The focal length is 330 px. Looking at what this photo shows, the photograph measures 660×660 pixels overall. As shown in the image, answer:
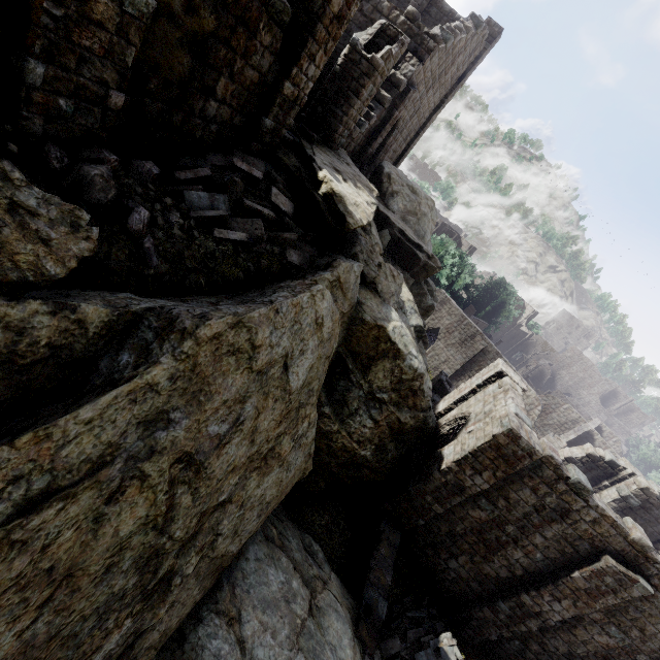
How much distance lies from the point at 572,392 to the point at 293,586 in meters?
88.3

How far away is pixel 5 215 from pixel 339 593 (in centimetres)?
1130

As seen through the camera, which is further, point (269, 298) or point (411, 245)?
point (411, 245)

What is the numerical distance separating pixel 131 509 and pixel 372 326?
7.50 metres

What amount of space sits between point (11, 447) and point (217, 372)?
2.33m

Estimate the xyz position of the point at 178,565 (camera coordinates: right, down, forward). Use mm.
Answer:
(-2550, 3978, 5570)

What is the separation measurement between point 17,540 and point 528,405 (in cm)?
3259

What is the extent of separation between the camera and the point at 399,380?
10.9m

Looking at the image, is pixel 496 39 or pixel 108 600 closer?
pixel 108 600

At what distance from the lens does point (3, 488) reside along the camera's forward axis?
3082mm

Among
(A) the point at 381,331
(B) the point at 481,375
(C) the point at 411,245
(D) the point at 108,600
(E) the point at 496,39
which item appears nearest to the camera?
(D) the point at 108,600

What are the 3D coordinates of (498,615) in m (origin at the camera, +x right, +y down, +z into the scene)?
(6.15, 10.40, 12.03)

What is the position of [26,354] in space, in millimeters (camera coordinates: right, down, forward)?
(-3135, 250, 3406)

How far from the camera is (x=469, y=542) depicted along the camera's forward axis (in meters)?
12.2

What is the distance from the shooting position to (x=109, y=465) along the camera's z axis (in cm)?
391

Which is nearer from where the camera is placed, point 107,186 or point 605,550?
point 107,186

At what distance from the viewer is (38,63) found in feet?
13.3

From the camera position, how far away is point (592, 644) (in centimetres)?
1141

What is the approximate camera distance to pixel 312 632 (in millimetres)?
8000

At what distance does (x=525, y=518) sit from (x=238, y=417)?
1097 centimetres

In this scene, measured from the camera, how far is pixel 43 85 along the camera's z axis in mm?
4273

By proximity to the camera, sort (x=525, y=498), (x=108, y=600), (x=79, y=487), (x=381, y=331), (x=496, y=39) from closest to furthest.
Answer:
(x=79, y=487), (x=108, y=600), (x=381, y=331), (x=525, y=498), (x=496, y=39)

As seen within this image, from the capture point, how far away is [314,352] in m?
7.24
